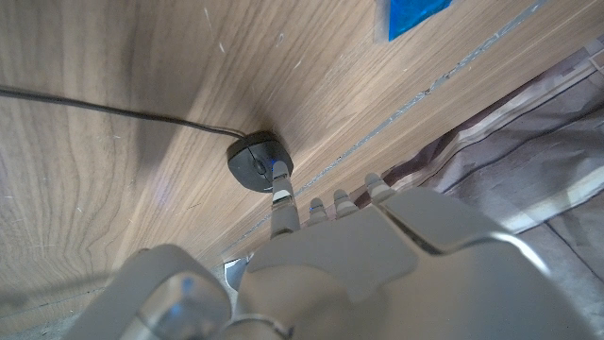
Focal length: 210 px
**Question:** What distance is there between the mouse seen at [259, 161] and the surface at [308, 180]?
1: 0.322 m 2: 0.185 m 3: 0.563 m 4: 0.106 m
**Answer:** 2

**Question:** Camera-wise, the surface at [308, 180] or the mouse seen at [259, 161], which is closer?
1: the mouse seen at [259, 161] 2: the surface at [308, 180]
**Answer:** 1

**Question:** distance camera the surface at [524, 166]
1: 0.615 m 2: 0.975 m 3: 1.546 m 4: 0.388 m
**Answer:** 4

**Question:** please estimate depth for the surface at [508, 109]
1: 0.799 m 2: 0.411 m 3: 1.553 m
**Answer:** 2

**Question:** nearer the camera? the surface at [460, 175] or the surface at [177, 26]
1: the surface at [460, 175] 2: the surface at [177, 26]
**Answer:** 2

